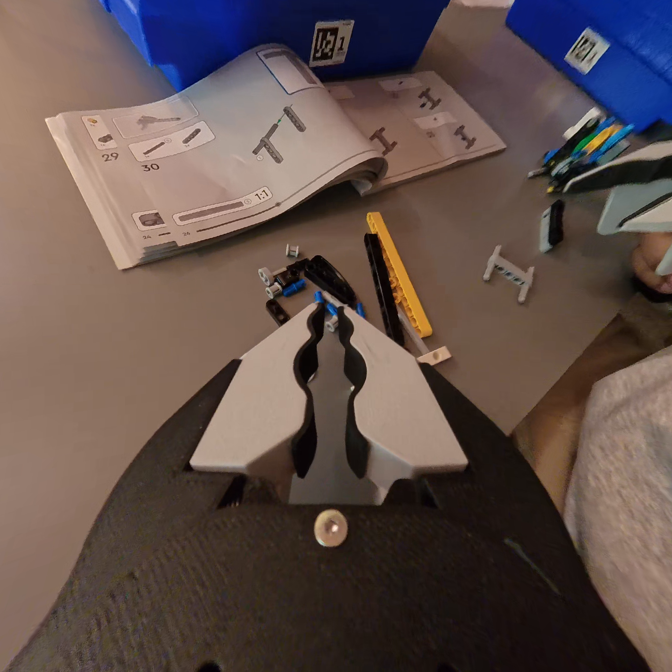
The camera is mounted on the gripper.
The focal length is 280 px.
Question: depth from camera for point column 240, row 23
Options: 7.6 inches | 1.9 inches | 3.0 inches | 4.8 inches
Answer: 7.6 inches

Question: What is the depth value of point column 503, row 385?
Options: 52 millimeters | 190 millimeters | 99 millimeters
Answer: 190 millimeters

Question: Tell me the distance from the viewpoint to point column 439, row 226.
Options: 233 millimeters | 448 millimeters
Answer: 233 millimeters

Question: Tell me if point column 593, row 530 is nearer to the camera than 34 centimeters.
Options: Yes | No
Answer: Yes

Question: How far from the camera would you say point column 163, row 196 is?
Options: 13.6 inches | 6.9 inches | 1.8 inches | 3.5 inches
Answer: 6.9 inches

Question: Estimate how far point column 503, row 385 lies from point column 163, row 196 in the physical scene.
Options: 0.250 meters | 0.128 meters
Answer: 0.250 meters

